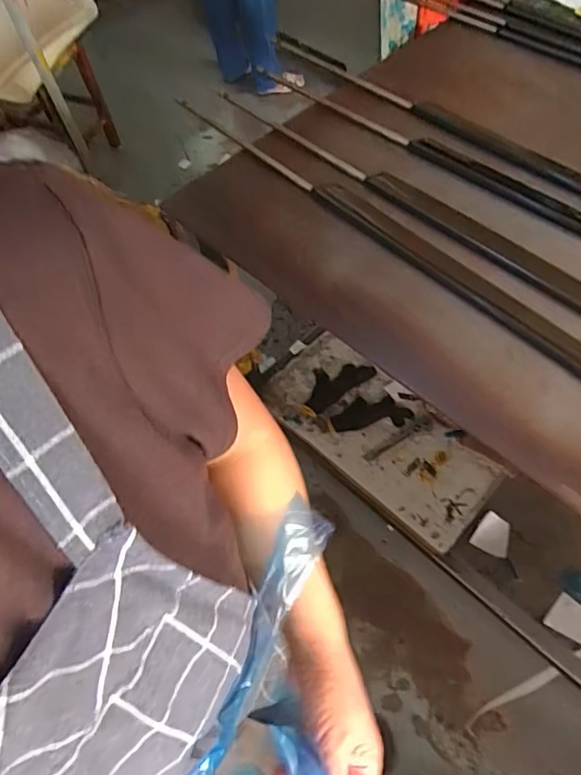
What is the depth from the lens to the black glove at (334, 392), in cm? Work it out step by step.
Opposite edges: (307, 411), (371, 366)
Actual size parallel to the image plane ≈ 20.4 cm
Size in the image = √((371 − 307)² + (411 − 366)²) = 78 px
Focal length ≈ 510 px
Distance from the camera = focal length × actual size / size in the image = 510 × 20.4 / 78 = 133.4 cm
